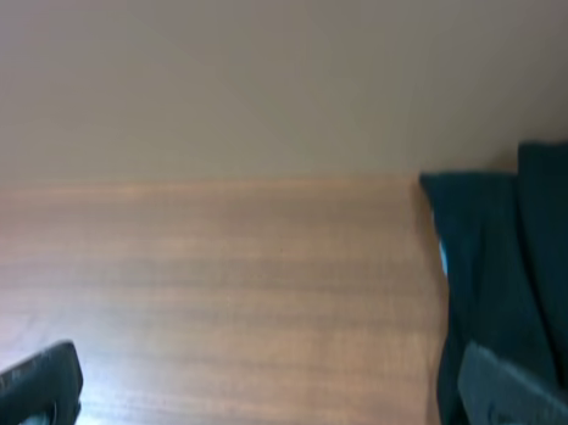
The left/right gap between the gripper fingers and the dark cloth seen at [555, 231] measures two hundred sixty-seven millimetres to the right.
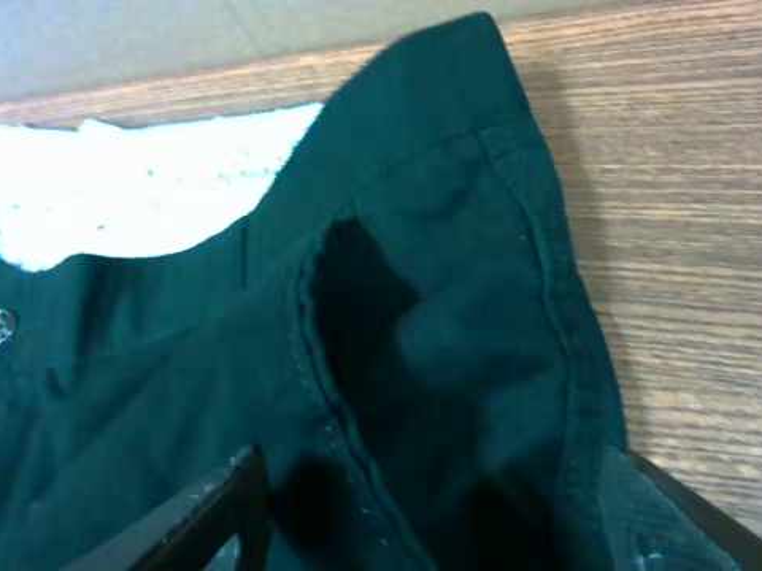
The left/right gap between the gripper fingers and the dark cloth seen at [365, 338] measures twenty-three millimetres to the left.
